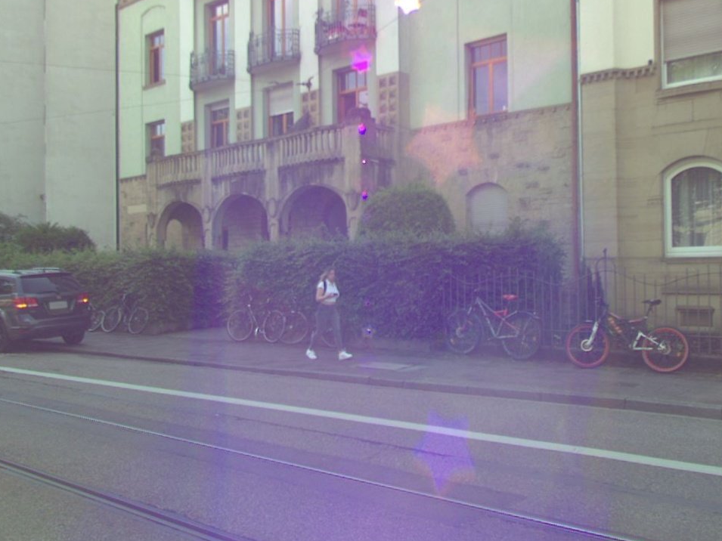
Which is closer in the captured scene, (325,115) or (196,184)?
(325,115)

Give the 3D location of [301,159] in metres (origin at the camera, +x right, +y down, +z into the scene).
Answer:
(-1.65, -2.98, 20.75)

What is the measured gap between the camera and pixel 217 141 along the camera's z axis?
2694 cm

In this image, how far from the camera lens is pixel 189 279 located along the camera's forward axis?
19334mm

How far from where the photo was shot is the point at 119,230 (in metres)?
30.6

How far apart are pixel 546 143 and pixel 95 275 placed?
1221 cm

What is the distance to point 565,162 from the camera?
1791 centimetres

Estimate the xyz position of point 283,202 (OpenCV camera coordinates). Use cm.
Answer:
(-218, -186, 2137)

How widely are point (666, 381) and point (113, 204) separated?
1230 inches

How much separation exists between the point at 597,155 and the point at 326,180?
699cm

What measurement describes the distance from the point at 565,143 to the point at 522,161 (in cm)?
117

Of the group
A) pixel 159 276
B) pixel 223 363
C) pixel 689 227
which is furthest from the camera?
pixel 159 276

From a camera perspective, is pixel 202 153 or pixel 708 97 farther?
pixel 202 153

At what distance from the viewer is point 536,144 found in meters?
18.3

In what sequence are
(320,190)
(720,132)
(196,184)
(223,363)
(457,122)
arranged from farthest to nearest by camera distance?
1. (196,184)
2. (320,190)
3. (457,122)
4. (720,132)
5. (223,363)

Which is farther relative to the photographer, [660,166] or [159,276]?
[159,276]

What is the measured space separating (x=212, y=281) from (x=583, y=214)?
9.49 metres

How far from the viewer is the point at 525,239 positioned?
15049 millimetres

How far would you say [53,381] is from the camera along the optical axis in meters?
11.5

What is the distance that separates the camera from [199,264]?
64.3 feet

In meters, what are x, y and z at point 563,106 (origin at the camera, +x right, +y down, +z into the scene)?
(4.81, -3.78, 17.87)

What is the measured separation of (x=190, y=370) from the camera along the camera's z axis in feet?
41.6

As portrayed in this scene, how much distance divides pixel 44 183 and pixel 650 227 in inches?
1375
